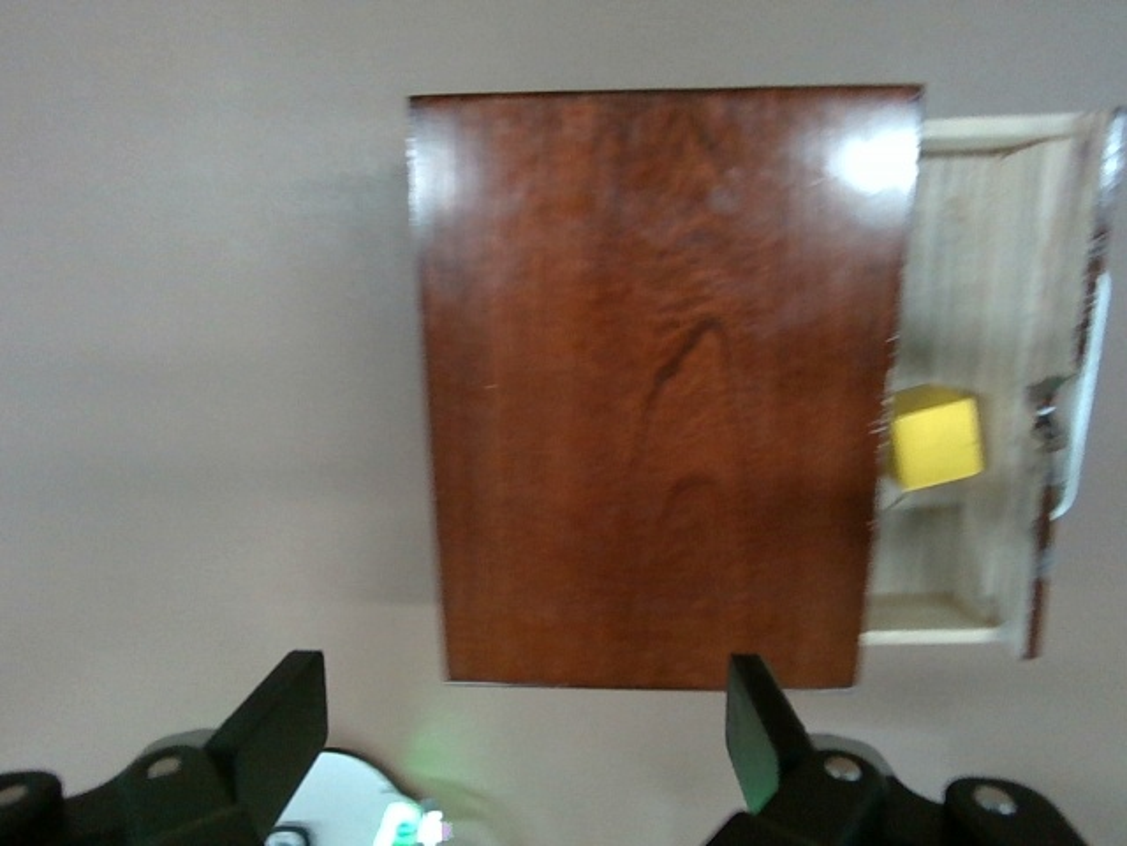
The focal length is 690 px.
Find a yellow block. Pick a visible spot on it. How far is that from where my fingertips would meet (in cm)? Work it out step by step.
Where the fingertips would meet: pixel (526, 688), depth ≈ 16.4 cm
Yellow block: pixel (937, 436), depth ≈ 41.2 cm
Ahead = object depth − fingertip depth = 41.2 − 16.4 = 24.8 cm
Right of the fingertips ≈ 23.4 cm
Down from the fingertips ≈ -5.9 cm
Straight-line distance = √(ahead² + right² + down²) = √(24.8² + 23.4² + (-5.9)²) = 34.6 cm
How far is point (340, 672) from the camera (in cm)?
68.5
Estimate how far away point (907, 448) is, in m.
0.415
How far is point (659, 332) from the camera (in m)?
0.368
